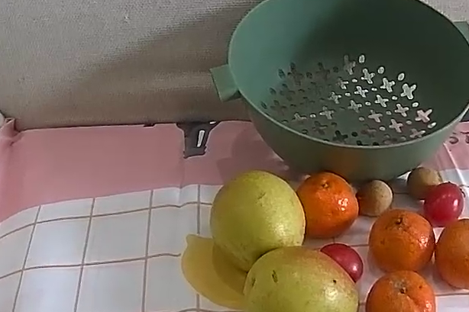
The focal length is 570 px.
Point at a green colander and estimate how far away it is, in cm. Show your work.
Position in the image: (354, 79)
Endpoints: (238, 25), (449, 131)
Size in the image = √((449 - 238)² + (131 - 25)²) = 236 px
Physical size ≈ 19.9 cm
Depth = focal length · physical size / size in the image = 570 · 19.9 / 236 = 48.1 cm
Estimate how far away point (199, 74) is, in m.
0.528
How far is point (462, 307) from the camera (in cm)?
35.8
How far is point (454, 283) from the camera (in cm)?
35.8
